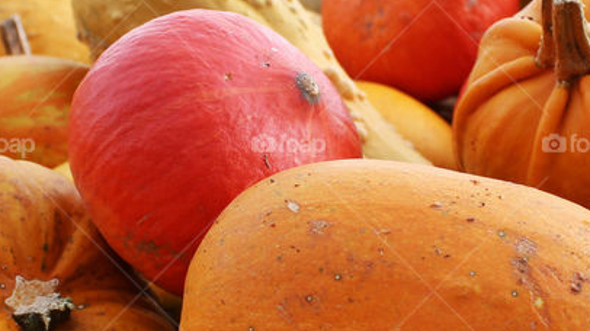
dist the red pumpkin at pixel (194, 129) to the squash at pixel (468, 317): 139 mm
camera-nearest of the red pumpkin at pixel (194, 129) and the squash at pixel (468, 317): the squash
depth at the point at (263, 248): 397 mm
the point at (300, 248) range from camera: 392 mm
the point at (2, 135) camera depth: 621 mm
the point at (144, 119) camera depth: 458 mm
